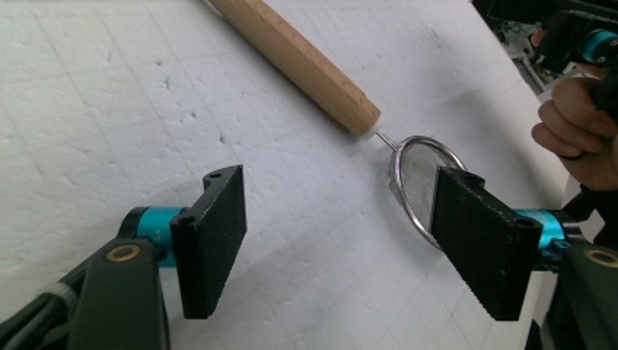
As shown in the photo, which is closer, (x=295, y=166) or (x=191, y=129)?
(x=191, y=129)

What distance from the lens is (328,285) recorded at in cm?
12.9

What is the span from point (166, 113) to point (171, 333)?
77 millimetres

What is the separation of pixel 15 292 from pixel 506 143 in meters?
0.348

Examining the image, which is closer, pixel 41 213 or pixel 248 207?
pixel 41 213

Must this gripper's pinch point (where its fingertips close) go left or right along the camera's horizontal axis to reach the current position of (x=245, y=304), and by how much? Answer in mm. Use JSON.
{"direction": "left", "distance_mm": 31}

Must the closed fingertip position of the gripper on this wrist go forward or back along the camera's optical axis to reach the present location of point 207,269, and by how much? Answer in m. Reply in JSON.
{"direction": "back", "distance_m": 0.046}

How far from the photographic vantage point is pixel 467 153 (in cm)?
24.4

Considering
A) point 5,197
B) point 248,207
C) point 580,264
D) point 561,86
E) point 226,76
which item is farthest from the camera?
point 561,86

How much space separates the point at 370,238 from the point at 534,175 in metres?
0.246

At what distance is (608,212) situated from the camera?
28.0 cm

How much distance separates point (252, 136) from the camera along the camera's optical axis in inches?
5.45

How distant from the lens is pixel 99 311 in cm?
4.8

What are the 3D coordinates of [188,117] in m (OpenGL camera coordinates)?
(-0.048, 0.023, -0.125)

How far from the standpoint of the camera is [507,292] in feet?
0.228

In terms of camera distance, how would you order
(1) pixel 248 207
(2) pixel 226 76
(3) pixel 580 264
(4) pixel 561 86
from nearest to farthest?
(3) pixel 580 264 < (1) pixel 248 207 < (2) pixel 226 76 < (4) pixel 561 86

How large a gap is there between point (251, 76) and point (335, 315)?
0.113 metres

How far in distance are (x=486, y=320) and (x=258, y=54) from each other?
189 mm

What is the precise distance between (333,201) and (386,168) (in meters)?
0.050

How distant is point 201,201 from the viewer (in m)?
0.072

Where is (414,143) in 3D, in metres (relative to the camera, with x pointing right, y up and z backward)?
(0.065, 0.019, -0.195)

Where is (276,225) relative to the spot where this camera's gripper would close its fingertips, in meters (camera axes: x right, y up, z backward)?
(-0.023, -0.013, -0.014)

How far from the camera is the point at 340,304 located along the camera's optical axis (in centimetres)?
12.9

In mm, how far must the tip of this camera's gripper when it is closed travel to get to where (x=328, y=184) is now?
38

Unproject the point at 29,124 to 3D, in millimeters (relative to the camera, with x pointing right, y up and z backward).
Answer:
(-84, 15, -95)

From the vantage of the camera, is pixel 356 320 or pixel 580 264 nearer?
pixel 580 264

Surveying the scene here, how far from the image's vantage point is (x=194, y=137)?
4.84 inches
